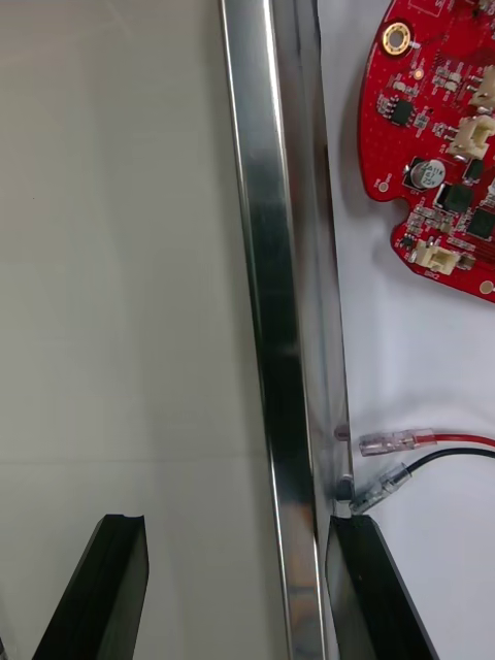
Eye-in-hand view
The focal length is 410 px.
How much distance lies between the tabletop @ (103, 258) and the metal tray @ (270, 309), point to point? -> 63 mm
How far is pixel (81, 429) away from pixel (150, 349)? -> 41 mm
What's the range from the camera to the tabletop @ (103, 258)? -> 125 mm
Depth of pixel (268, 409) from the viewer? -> 96 mm
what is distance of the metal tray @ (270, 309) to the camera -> 89 mm
